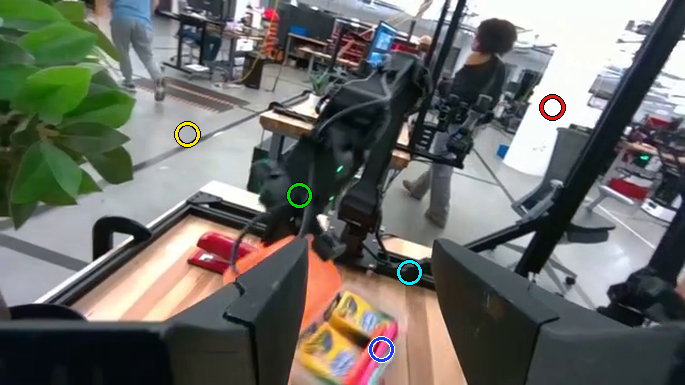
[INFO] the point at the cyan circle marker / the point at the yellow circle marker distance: 3.5 m.
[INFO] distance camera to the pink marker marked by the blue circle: 0.5 m.
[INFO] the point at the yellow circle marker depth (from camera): 3.6 m.
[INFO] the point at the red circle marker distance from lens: 4.7 m.
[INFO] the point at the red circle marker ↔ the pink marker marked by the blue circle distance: 5.2 m.
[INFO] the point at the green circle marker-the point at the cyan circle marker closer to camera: The point at the green circle marker.
